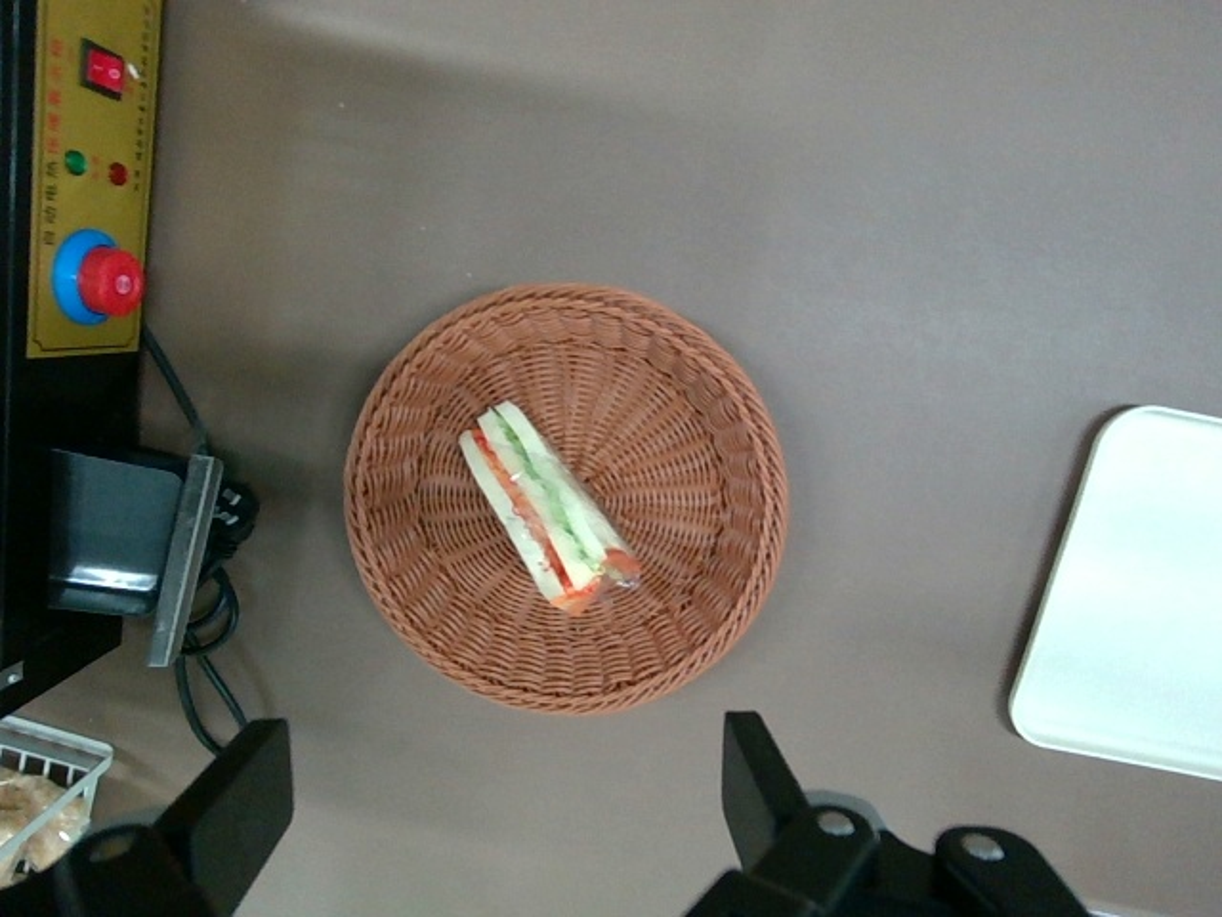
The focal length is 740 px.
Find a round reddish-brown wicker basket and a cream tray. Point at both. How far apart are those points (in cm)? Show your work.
Round reddish-brown wicker basket: pixel (575, 690), depth ≈ 52.5 cm
Cream tray: pixel (1137, 595), depth ≈ 54.0 cm
Difference across the image ≈ 41.6 cm
Depth difference = 54.0 - 52.5 = 1.5 cm
Straight-line distance = sqrt(difference across the image^2 + depth difference^2) = sqrt(41.6^2 + 1.5^2) = 41.6 cm
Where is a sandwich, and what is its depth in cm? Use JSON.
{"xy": [545, 512], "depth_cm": 44.2}
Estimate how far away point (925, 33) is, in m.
0.47
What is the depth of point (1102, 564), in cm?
53.5
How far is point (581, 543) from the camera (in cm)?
42.9
